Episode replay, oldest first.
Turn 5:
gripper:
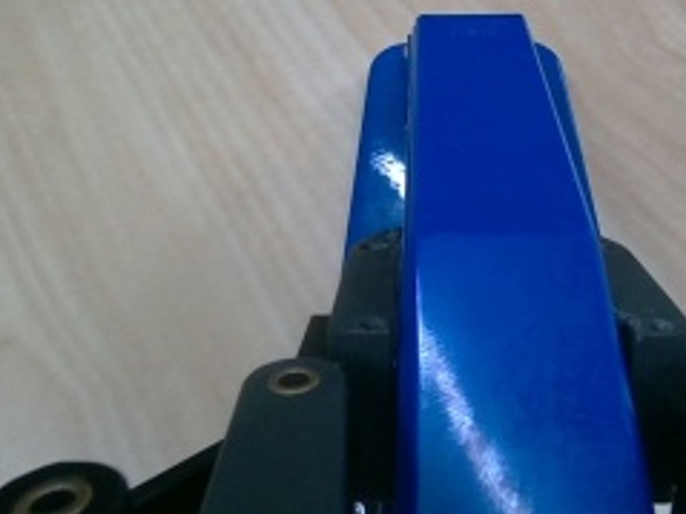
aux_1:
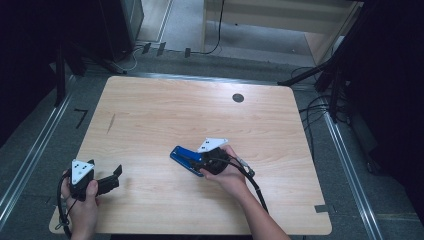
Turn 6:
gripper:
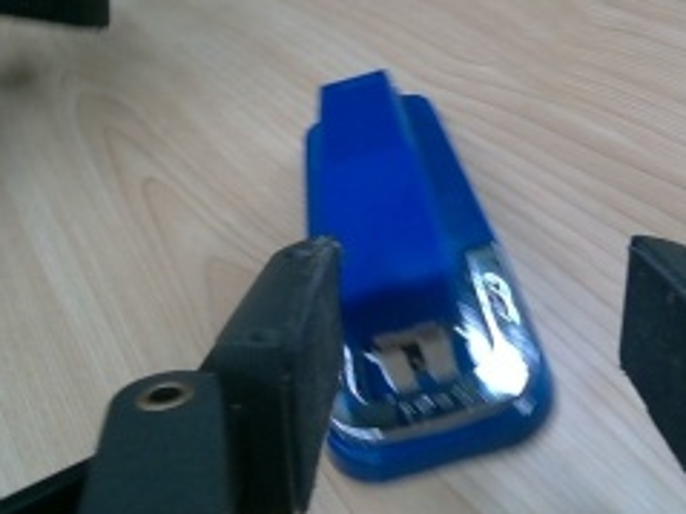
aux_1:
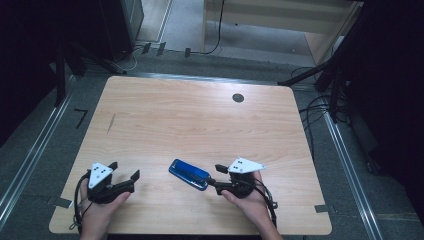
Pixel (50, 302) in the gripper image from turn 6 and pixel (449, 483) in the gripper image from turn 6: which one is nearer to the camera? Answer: pixel (449, 483) in the gripper image from turn 6
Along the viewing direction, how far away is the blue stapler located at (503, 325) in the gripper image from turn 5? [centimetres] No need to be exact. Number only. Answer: 7
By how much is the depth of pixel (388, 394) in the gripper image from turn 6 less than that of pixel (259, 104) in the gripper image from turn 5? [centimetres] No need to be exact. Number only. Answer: 3
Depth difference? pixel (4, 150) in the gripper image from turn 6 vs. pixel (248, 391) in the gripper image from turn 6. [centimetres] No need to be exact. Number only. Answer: 23
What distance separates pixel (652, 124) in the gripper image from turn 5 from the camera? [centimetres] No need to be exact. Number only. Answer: 15
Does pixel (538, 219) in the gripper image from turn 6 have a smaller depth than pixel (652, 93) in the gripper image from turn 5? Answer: nope
